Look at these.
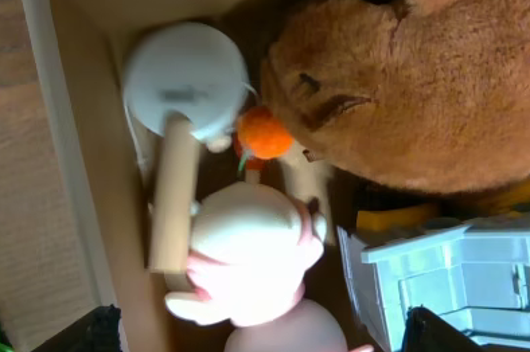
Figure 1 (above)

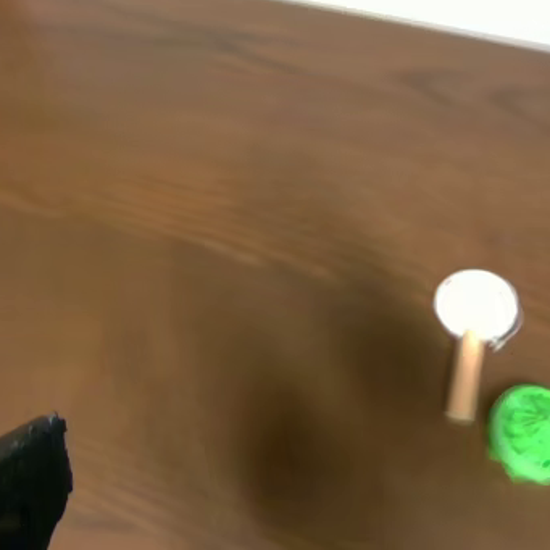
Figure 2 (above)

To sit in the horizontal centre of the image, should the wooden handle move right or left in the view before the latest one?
Right.
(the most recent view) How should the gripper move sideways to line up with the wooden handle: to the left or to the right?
Right.
